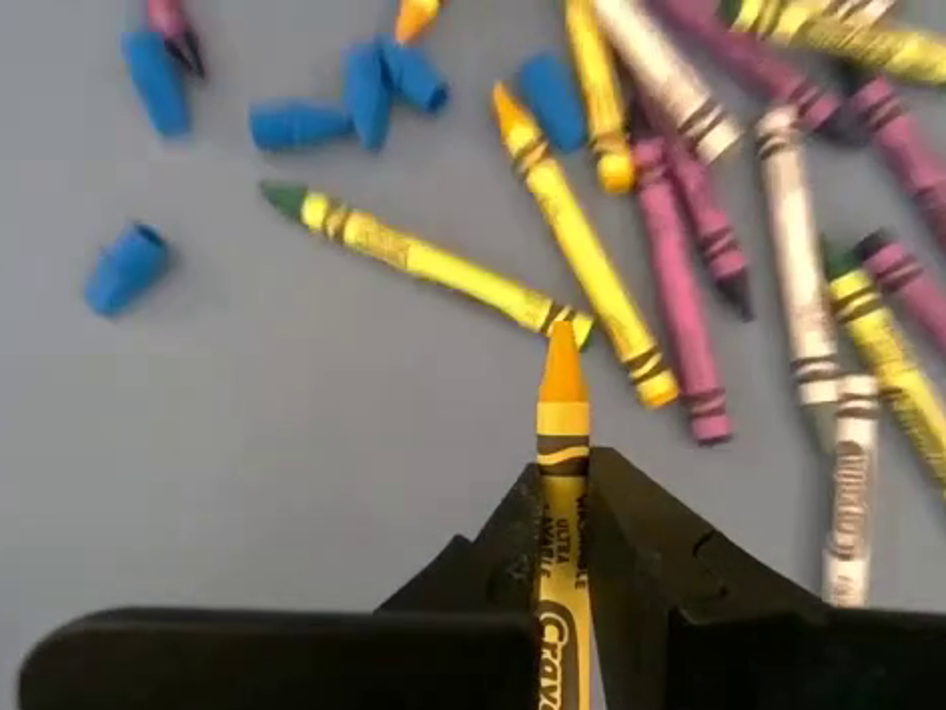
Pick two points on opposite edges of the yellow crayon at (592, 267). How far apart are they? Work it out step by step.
Physical size ≈ 9.1 cm
Endpoints: (495, 89), (665, 401)
Size in the image = √((665 − 495)² + (401 − 89)²) = 355 px
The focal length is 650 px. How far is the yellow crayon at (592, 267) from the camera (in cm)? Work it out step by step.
Distance = focal length × physical size / size in the image = 650 × 9.1 / 355 = 16.7 cm
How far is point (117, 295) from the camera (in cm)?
15.8
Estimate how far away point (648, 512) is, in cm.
8.0
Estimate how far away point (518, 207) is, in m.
0.170
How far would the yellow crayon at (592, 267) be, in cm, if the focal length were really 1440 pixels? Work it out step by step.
Distance = focal length × physical size / size in the image = 1440 × 9.1 / 355 = 36.9 cm
